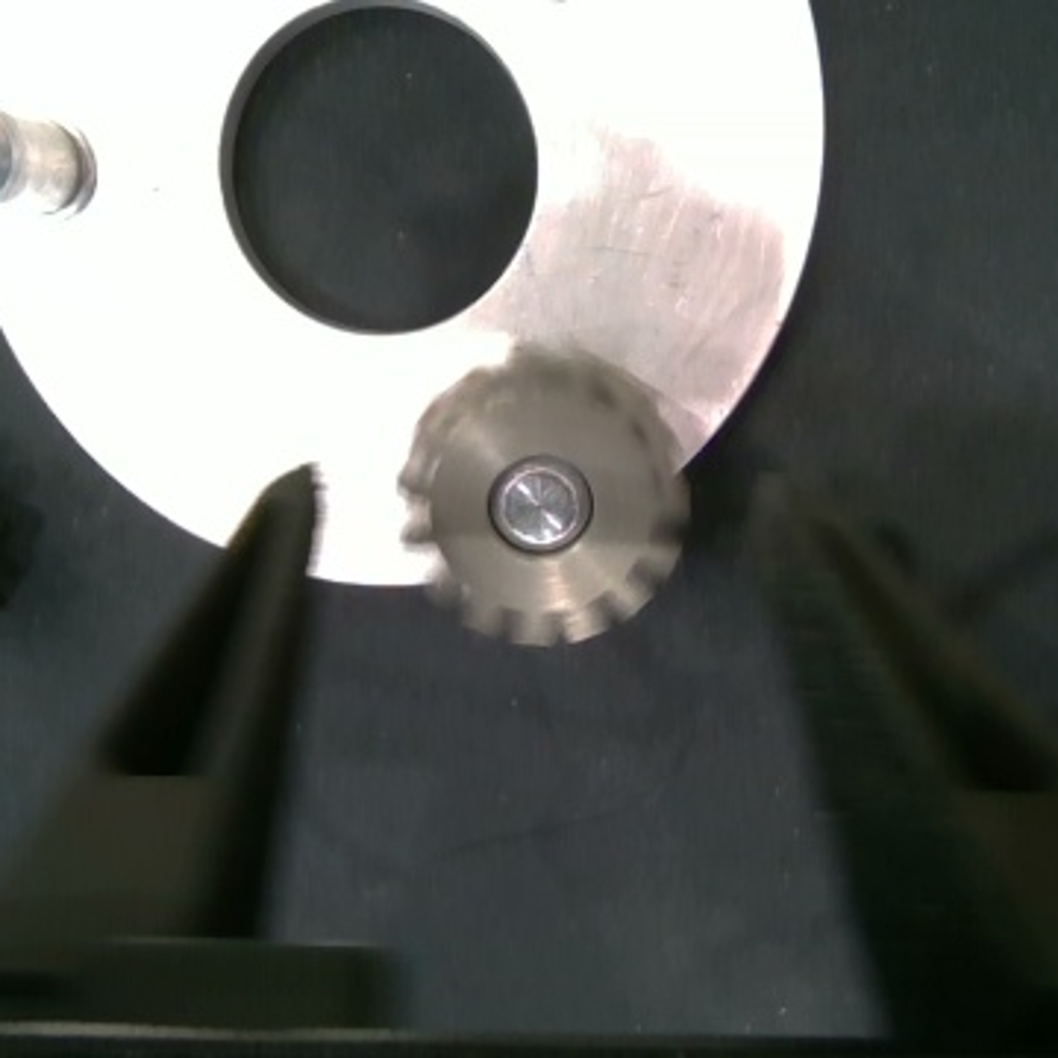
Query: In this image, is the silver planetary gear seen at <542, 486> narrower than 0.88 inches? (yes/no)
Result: no
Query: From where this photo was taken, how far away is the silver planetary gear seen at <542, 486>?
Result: It's about 12.7 centimeters away.
